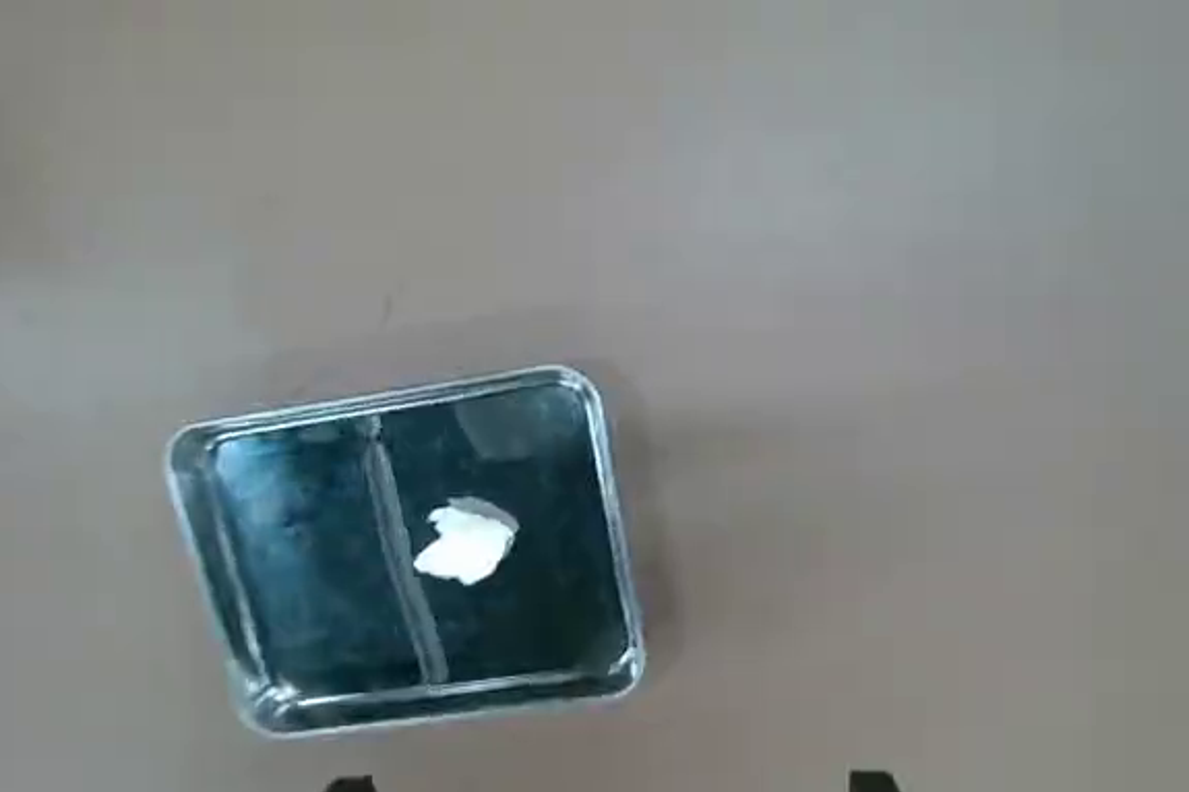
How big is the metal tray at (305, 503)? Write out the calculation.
True size ≈ 26.5 cm
Opposite edges: (207, 591), (622, 524)
Size in pixels = √((622 - 207)² + (591 - 524)²) = 420 px
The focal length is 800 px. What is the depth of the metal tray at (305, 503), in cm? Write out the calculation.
Distance = focal length · true size / size in pixels = 800 · 26.5 / 420 = 50.5 cm
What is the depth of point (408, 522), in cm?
48.5
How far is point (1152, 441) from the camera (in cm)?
44.7
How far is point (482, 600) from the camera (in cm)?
49.3
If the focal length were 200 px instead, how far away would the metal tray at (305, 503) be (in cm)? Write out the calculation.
Distance = focal length · true size / size in pixels = 200 · 26.5 / 420 = 12.6 cm
